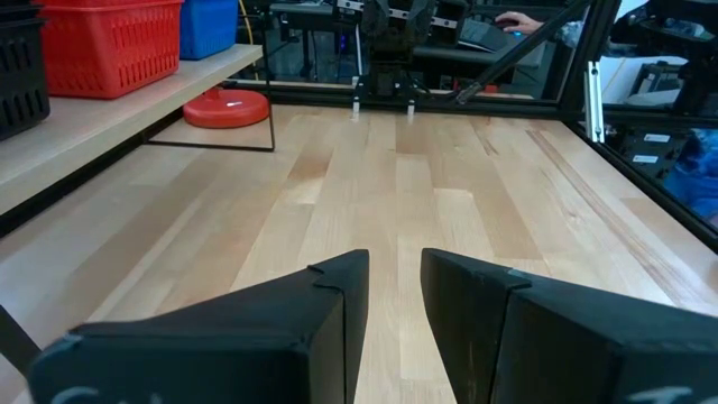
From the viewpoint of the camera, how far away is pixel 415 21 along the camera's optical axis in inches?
20.99

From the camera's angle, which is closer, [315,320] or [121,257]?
[315,320]

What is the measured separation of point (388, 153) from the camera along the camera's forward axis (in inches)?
23.51

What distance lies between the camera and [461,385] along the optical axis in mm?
81

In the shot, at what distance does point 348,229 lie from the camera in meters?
0.410

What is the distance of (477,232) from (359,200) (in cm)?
14.9

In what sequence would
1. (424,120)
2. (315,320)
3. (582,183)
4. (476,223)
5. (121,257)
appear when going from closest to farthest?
1. (315,320)
2. (121,257)
3. (476,223)
4. (582,183)
5. (424,120)

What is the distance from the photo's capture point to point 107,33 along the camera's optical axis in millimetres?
251

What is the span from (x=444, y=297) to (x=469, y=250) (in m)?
0.314

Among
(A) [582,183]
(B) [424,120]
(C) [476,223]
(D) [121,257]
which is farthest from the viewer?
(B) [424,120]

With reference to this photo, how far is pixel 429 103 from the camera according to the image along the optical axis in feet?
2.504

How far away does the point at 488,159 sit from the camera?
592 millimetres

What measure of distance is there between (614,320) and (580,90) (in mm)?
830

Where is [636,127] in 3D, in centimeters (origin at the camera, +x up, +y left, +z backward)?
(16.2, -56.5, -73.9)

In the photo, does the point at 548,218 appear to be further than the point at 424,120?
No

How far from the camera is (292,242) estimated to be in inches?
15.04

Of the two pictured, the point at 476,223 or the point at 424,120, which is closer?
the point at 476,223

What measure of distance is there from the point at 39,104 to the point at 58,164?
48 millimetres

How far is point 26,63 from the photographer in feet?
0.625

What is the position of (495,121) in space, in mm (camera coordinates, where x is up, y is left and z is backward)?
(179, -282, -768)

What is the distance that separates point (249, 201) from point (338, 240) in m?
0.137

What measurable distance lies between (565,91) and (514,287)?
81.3cm

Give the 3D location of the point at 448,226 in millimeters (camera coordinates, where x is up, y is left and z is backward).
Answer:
(-23, -100, -423)
